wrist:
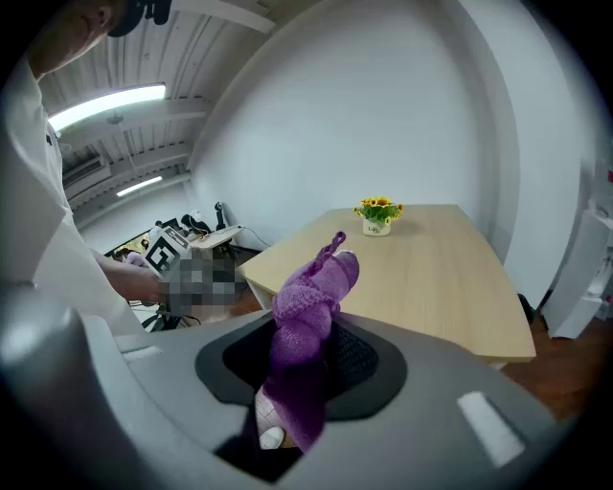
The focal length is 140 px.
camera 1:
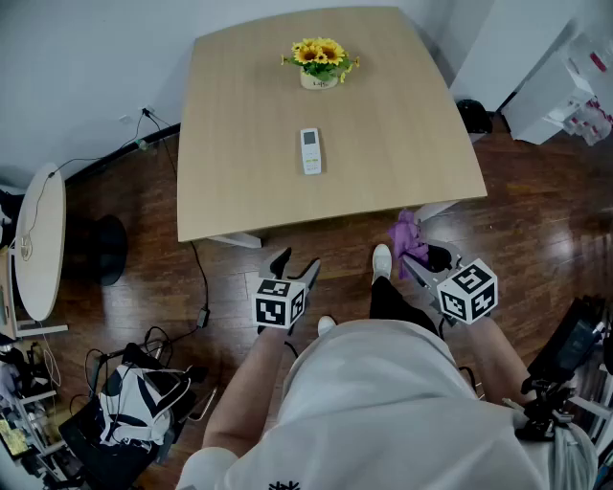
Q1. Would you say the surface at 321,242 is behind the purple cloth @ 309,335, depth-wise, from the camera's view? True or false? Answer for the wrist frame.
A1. true

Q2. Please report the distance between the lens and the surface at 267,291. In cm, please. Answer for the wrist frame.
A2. 46.0 cm

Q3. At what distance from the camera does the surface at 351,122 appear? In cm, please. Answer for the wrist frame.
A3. 82.8 cm

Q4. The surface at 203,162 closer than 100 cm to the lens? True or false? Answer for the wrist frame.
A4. false

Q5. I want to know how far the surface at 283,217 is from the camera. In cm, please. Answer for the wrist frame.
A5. 169.0 cm

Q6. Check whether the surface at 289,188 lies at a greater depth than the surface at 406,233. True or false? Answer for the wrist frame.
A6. true

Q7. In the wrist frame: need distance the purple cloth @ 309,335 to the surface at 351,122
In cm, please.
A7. 121.5 cm

